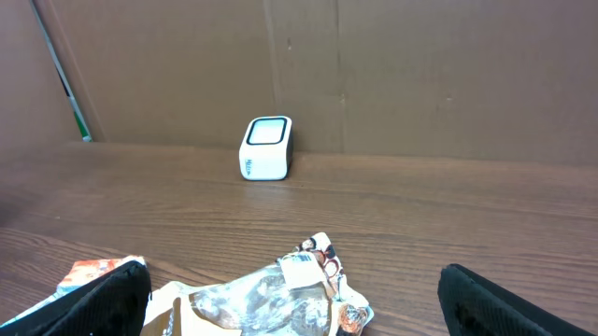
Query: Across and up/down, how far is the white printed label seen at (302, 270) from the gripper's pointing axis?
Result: Right by 0.2 in, down by 6.0 in.
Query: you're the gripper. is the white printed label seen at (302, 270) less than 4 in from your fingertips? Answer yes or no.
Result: No.
